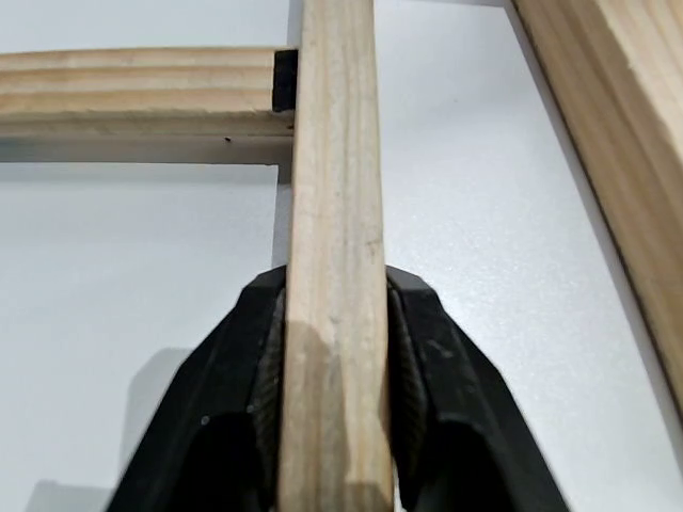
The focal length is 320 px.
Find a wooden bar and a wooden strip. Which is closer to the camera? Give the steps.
Wooden bar: at (164, 91), depth ≈ 10.6 cm
Wooden strip: at (335, 458), depth ≈ 6.2 cm
Compare the depths: 6.2 < 10.6
Closer to the camera: wooden strip
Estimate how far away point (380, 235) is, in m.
0.078
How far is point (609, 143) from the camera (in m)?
0.117
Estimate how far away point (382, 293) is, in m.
0.072
